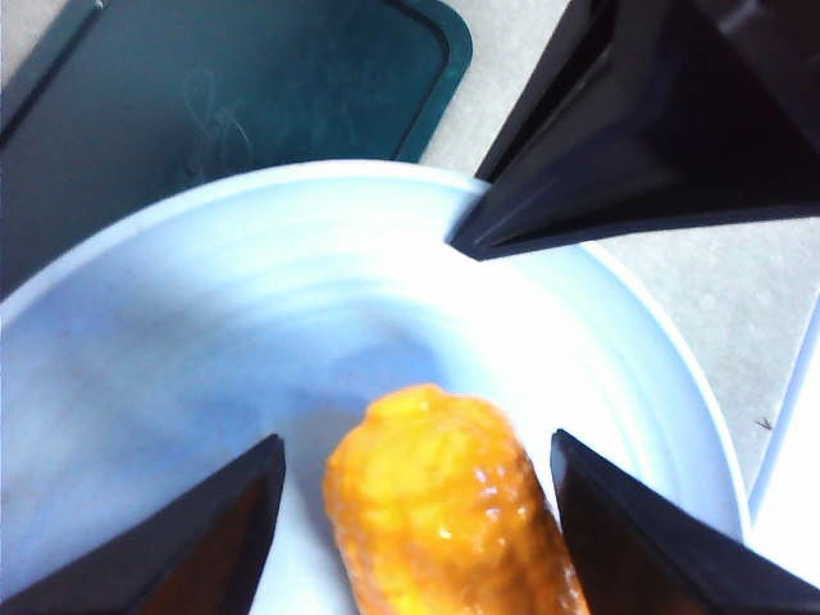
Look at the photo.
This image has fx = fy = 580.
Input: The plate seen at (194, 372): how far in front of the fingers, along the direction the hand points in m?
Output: 0.03 m.
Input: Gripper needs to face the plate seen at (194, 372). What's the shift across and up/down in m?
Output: Left: 0.06 m, up: 0.00 m.
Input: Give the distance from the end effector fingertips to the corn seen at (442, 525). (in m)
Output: 0.02 m.
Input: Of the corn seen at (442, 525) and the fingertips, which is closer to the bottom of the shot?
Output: The corn seen at (442, 525).
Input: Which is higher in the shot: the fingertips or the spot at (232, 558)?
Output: The fingertips.
